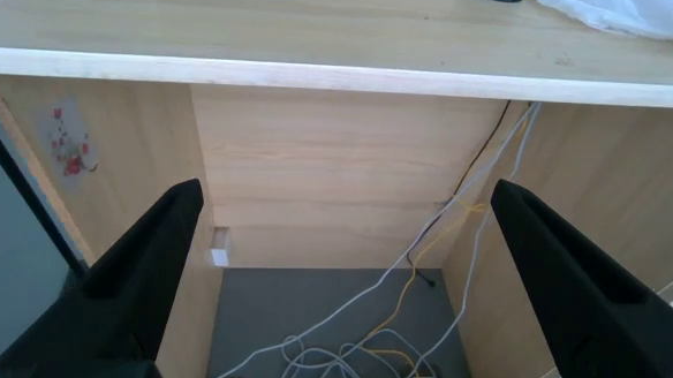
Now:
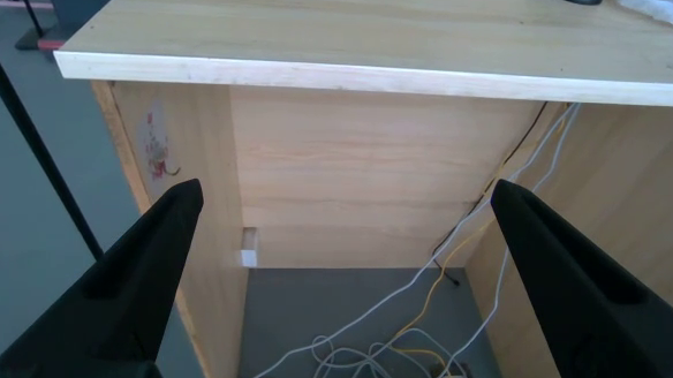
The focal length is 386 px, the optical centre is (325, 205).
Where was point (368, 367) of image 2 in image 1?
[337, 367]
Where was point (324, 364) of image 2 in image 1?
[293, 364]
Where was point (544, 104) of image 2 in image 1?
[507, 103]
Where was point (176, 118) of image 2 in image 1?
[102, 114]
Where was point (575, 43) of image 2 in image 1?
[470, 38]
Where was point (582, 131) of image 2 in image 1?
[543, 131]
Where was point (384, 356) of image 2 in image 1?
[354, 357]
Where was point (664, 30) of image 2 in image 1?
[571, 28]
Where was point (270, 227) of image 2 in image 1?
[241, 226]
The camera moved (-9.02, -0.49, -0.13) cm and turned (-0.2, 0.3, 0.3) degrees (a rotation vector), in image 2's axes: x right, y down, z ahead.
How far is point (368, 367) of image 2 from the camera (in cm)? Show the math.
In image 1: (337, 367)
Lens distortion: small
Without the rotation = (337, 367) rotated by (0.2, -0.3, -0.3) degrees = (336, 365)
Shift in x = 336 − 368 = -32 px
Pixels from centre = 336 − 325 = 11 px
Depth = (focal length × move right − pixels from centre × move ahead) ÷ shift = (386 × (-9.02) − 11 × (-0.13)) ÷ (-32) = (-3481.72 − (-1.43)) ÷ (-32) = -3480.29 ÷ (-32) = 108.8 cm
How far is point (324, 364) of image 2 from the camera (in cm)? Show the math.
In image 1: (293, 364)
Lens distortion: small
Without the rotation = (293, 364) rotated by (0.2, -0.3, -0.3) degrees = (292, 363)
Shift in x = 292 − 324 = -32 px
Pixels from centre = 292 − 325 = -33 px
Depth = (focal length × move right − pixels from centre × move ahead) ÷ shift = (386 × (-9.02) − (-33) × (-0.13)) ÷ (-32) = (-3481.72 − 4.29) ÷ (-32) = -3486.01 ÷ (-32) = 108.9 cm
